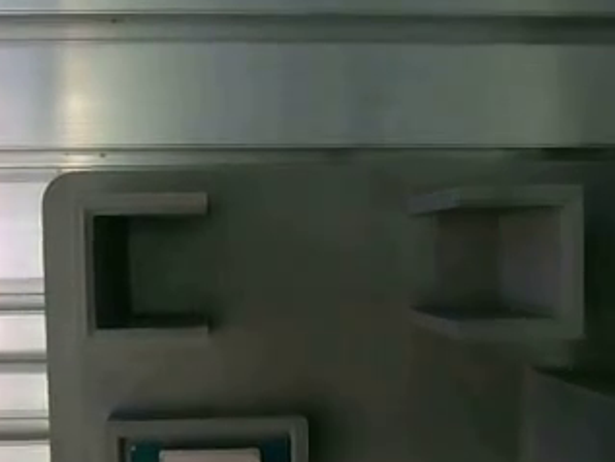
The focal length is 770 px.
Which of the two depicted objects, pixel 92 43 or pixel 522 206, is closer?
pixel 522 206

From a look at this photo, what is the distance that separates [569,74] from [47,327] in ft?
0.57

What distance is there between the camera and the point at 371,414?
231 mm

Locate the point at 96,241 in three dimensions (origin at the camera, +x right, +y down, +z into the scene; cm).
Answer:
(-5.2, 0.3, 18.7)

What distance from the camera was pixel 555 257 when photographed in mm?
202

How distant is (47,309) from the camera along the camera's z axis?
21.7 centimetres

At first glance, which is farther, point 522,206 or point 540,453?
point 540,453

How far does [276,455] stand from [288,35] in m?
0.12

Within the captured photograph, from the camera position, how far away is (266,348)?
226 millimetres

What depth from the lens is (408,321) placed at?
0.762 feet

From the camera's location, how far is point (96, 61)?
0.741 feet

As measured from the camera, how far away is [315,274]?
0.23 meters

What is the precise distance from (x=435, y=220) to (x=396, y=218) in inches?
0.45

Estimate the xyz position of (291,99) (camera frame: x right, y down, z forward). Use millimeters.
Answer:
(-5, -39, 234)

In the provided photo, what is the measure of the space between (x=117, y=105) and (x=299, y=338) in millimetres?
88

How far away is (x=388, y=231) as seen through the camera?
0.23 meters

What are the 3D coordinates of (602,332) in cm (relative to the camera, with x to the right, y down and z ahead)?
(8.8, 3.1, 24.2)

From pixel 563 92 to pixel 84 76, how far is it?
144 millimetres

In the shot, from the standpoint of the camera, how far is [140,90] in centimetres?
22.8

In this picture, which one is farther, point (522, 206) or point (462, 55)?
point (462, 55)
